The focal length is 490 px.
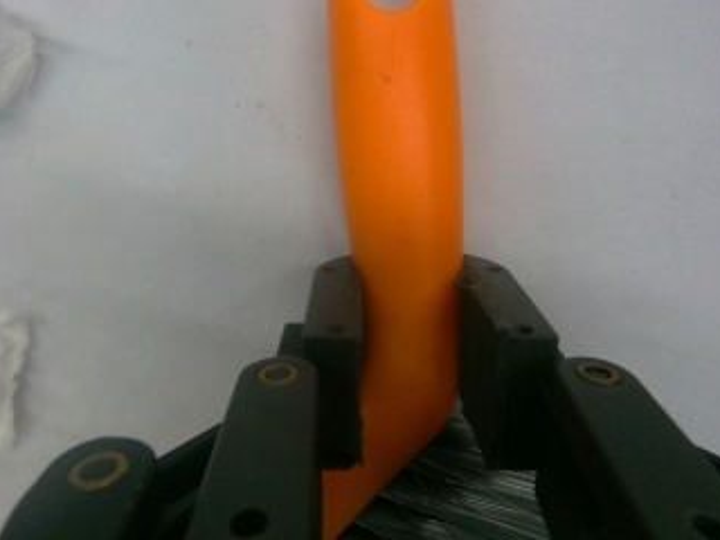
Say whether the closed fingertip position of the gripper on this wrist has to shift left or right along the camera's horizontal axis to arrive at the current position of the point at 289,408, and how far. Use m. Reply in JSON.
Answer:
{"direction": "left", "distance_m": 0.019}

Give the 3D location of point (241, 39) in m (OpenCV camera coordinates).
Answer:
(-0.026, -0.051, 0.107)

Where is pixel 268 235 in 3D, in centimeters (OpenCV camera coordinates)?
(-2.0, -0.8, 10.9)

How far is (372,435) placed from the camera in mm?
90

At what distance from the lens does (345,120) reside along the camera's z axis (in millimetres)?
83

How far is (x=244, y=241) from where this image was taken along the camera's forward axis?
10.9 centimetres

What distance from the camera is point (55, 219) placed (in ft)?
0.364

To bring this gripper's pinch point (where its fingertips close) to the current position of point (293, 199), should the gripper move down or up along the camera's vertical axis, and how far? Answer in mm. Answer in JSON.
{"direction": "up", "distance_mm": 24}

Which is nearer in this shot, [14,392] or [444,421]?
[444,421]

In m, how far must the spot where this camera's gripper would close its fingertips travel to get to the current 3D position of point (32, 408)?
0.089

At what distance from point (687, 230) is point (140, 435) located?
13.1cm

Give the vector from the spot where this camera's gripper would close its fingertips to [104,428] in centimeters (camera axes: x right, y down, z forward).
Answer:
(-6.9, 2.8, 0.0)

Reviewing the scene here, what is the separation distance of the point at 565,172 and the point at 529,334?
0.051 meters

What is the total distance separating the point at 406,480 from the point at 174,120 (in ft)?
0.298

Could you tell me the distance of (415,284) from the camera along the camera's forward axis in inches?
3.33

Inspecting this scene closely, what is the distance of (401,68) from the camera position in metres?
0.079

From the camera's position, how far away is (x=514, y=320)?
0.239 feet

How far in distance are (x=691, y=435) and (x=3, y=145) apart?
6.61 inches

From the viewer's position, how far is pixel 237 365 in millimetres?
111

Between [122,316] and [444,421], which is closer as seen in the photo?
[444,421]

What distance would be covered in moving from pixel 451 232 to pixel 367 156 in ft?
0.064

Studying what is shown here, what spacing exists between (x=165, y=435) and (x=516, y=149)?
10.2 centimetres

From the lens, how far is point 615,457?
5.5cm

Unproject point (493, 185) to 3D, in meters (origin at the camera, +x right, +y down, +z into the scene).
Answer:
(0.029, -0.018, 0.106)
